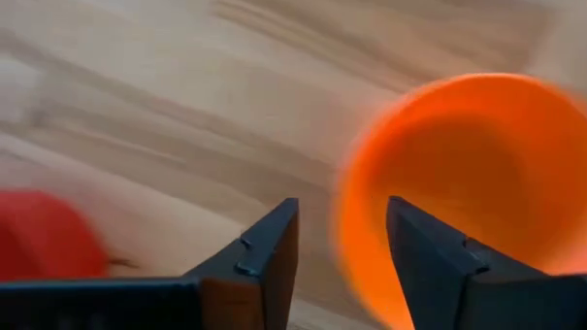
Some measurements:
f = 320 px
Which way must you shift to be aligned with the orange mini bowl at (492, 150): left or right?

right

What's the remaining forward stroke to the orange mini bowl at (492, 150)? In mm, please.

57

